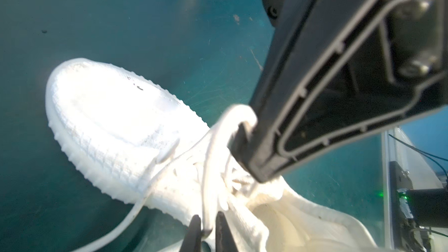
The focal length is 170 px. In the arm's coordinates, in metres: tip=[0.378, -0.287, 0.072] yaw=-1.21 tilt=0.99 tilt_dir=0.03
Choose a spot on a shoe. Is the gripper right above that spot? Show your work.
Shoe: pixel (139, 143)
Going straight down, the gripper lands at: (206, 218)
Offset right in the picture ≈ -0.040 m
Offset up in the picture ≈ 0.043 m
Picture right, in the arm's axes = (cos(yaw), sin(yaw)) = (cos(-1.21), sin(-1.21)) = (0.353, -0.936)
Picture up, in the arm's axes = (-sin(yaw), cos(yaw)) = (0.936, 0.353)
Move = offset right × picture right + offset up × picture up = -0.040 × (0.353, -0.936) + 0.043 × (0.936, 0.353) = (0.026, 0.053) m
Target = tip + move = (0.378, -0.287) + (0.026, 0.053) = (0.404, -0.234) m
Length of the move = √(0.026² + 0.053²) = 0.059 m
Lined up (within 0.02 m)? 0.059 ≥ 0.02, so no
